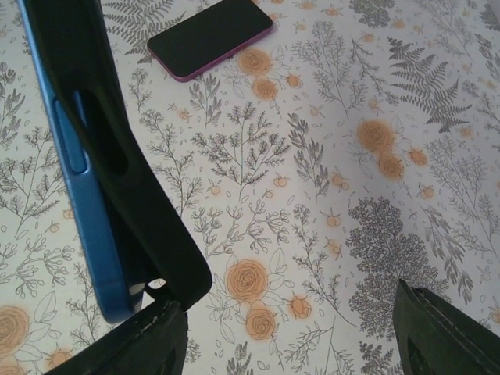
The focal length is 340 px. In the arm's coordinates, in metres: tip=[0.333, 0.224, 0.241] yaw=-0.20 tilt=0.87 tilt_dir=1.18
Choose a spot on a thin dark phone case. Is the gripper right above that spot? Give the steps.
Thin dark phone case: at (67, 26)
Spot straight below the gripper: (246, 326)
Gap right in the picture ~ -0.062 m
Gap up in the picture ~ 0.059 m
Picture right, in the arm's axes = (cos(yaw), sin(yaw)) = (cos(-0.20), sin(-0.20)) = (0.980, -0.199)
Picture up, in the arm's axes = (-sin(yaw), cos(yaw)) = (0.199, 0.980)
Move = gap right * picture right + gap up * picture up = -0.062 * (0.980, -0.199) + 0.059 * (0.199, 0.980) = (-0.049, 0.070) m
Target = tip + move = (0.333, 0.224) + (-0.049, 0.070) = (0.284, 0.294) m
Distance to move = sqrt((-0.049)**2 + 0.070**2) = 0.085 m
Lined up (within 0.02 m)? 0.085 >= 0.02, so no
